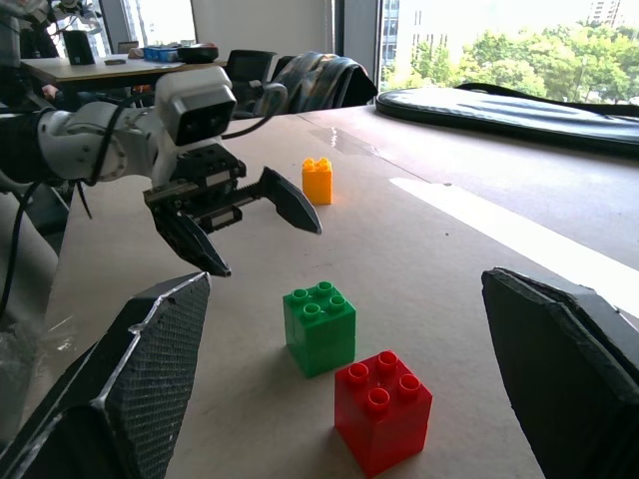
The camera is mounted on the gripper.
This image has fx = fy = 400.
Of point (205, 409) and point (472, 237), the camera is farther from point (472, 237).
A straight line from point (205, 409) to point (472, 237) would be 10 in long.
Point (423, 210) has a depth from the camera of 16 in.
